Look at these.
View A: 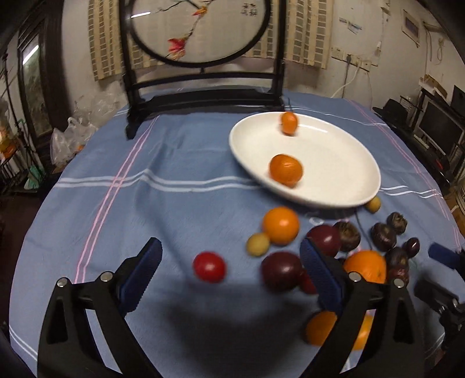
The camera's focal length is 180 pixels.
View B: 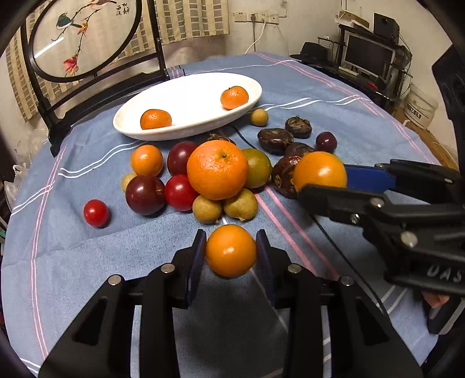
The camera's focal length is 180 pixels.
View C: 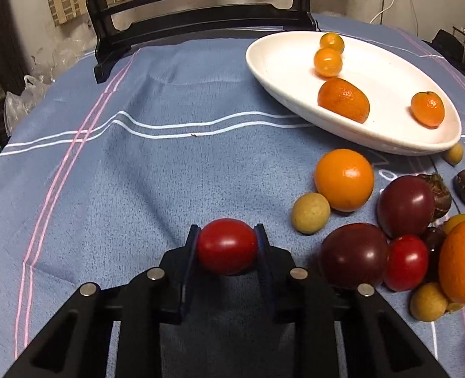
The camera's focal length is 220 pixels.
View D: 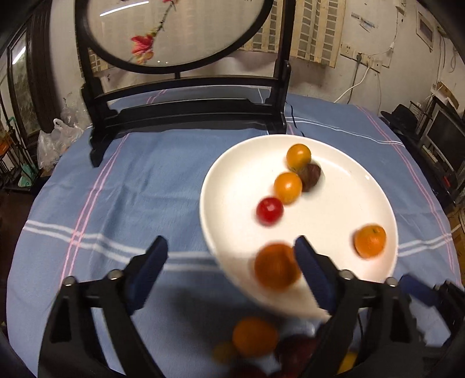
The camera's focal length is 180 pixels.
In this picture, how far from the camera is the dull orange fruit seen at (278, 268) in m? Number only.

0.125

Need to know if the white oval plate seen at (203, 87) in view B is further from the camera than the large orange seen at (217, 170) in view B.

Yes

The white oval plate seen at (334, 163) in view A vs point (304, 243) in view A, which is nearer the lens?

point (304, 243) in view A

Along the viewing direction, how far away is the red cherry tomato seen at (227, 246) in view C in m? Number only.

0.099

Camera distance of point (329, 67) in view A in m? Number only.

0.798

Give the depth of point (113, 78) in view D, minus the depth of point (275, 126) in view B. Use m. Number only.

0.513

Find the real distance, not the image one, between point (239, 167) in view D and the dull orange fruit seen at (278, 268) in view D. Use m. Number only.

0.142

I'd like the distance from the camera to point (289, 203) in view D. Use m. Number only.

0.203

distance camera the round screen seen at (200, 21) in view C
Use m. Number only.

0.286

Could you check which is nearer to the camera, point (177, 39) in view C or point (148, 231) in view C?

point (148, 231) in view C

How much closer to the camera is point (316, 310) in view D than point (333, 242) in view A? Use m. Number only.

0.033

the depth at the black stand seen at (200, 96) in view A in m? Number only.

0.362

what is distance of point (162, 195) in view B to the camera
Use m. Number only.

0.152

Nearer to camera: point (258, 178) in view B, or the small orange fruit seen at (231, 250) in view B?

small orange fruit seen at (231, 250) in view B

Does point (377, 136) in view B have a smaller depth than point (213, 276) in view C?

No

